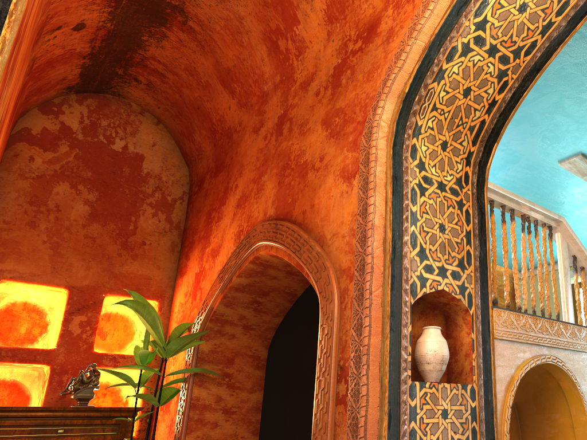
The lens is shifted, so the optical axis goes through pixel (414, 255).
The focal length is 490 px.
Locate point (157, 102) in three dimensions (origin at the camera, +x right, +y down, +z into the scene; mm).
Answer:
(-3434, -2050, 6552)

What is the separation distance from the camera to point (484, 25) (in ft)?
11.7

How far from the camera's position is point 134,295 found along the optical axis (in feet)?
16.9

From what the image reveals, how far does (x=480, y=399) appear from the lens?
356cm

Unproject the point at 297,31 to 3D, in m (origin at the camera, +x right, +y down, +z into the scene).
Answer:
(-1.14, -2.17, 4.73)

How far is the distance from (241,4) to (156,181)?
2864mm

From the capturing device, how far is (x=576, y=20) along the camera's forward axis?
381 centimetres

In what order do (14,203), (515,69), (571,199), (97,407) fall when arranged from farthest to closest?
(571,199), (14,203), (97,407), (515,69)

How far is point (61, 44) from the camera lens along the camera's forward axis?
499 centimetres

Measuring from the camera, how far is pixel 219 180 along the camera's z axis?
6059mm

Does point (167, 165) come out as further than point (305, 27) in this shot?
Yes

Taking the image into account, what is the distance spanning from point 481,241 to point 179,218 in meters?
4.69

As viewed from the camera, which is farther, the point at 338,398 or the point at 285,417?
the point at 285,417

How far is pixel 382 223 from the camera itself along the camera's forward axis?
10.8 feet

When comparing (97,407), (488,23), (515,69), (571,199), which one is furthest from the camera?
(571,199)

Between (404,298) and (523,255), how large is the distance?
174 centimetres

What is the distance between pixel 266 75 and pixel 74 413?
13.1ft

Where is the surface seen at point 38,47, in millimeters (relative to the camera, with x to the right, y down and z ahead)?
(-3567, -1971, 4630)

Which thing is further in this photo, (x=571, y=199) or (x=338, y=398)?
(x=571, y=199)

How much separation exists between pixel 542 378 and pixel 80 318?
5258 millimetres

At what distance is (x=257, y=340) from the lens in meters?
5.74

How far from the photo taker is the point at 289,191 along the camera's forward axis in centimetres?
451

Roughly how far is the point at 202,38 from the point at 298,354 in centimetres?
370
